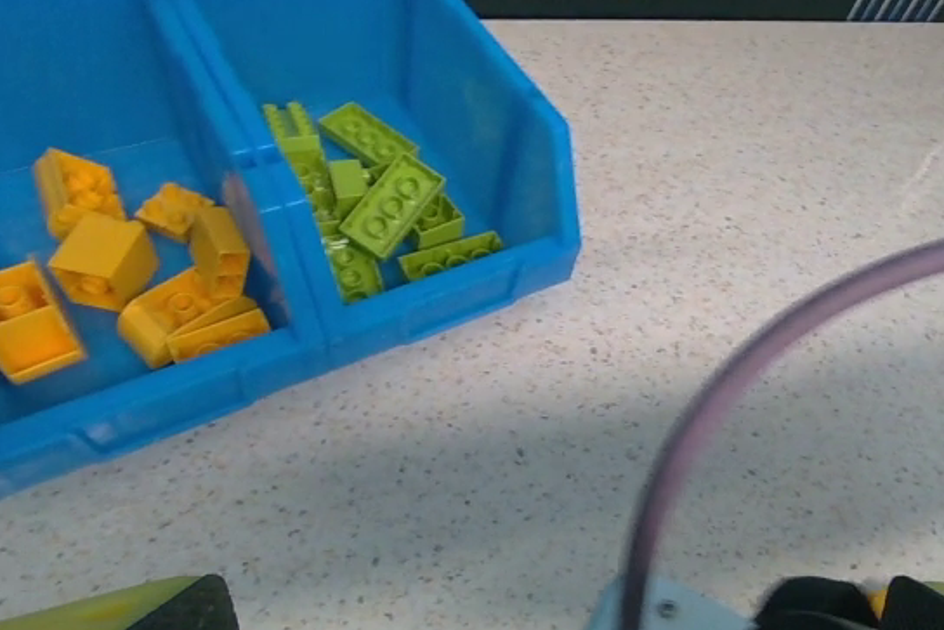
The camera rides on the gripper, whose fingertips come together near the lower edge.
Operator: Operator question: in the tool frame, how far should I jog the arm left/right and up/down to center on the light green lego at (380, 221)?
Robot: left: 4.2 inches and down: 1.3 inches
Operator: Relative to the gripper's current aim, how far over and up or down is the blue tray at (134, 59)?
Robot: left: 9.8 inches and up: 2.2 inches
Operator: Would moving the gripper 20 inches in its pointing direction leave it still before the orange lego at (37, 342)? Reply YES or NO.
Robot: NO
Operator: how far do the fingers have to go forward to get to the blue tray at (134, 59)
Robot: approx. 14.0 inches
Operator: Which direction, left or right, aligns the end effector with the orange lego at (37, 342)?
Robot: left
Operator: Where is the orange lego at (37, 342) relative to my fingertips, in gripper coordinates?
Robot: left: 9.8 inches, down: 2.4 inches and forward: 8.5 inches
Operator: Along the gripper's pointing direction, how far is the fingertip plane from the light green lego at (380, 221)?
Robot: approx. 12.9 inches
